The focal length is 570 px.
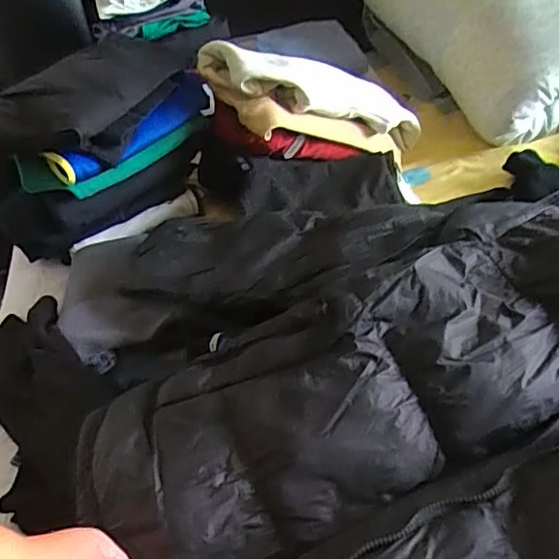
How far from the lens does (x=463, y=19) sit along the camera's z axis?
38.44 inches

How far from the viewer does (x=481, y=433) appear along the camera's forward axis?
0.47 m

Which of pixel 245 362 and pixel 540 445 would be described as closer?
pixel 540 445

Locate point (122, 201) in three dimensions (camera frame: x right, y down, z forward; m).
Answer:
(-0.254, -0.127, 0.922)

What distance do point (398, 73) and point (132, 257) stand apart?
0.77 meters

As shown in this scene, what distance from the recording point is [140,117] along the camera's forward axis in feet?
2.74

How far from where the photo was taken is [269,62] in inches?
35.05

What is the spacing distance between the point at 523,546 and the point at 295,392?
205 millimetres

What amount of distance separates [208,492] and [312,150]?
0.60 m

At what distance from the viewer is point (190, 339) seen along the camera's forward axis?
73.0 centimetres

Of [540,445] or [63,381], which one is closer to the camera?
[540,445]

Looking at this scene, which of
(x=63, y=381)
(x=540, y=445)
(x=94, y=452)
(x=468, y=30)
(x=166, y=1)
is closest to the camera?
(x=540, y=445)

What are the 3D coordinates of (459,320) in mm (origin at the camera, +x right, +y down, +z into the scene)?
(159, 36, 504)

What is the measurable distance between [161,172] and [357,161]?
32.0 cm

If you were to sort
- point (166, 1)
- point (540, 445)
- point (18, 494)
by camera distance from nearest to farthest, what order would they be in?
point (540, 445) < point (18, 494) < point (166, 1)

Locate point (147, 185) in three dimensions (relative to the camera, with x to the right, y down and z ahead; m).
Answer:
(-0.217, -0.155, 0.938)

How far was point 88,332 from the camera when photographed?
2.469ft

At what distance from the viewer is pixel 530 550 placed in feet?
1.30

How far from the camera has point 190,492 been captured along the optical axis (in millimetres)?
475

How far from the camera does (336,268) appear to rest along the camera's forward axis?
632 millimetres

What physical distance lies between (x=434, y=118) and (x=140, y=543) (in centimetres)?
96.8

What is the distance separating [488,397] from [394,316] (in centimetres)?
10.3

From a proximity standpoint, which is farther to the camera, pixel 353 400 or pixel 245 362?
pixel 245 362
